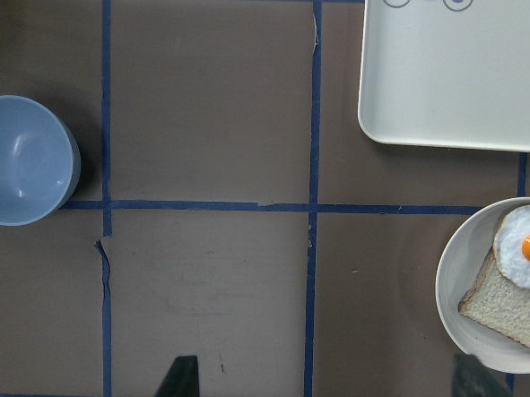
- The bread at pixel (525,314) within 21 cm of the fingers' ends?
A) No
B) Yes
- A
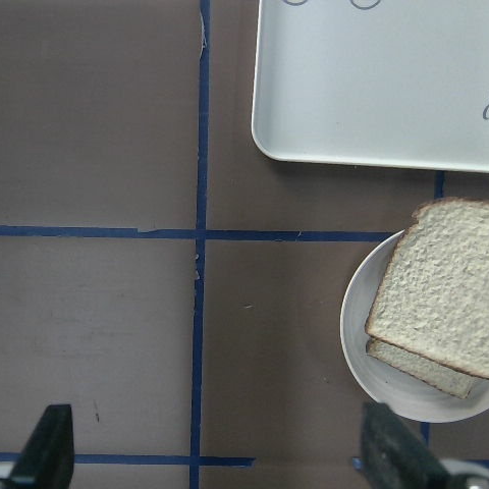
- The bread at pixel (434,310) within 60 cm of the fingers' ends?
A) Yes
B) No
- A
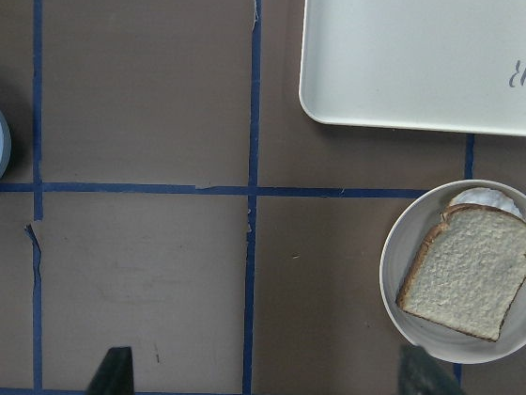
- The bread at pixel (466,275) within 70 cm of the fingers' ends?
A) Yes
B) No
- A
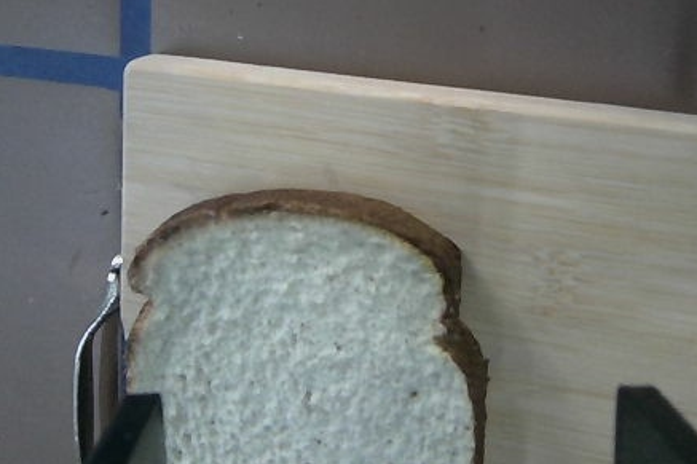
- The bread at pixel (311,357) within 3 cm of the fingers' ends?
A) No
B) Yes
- A
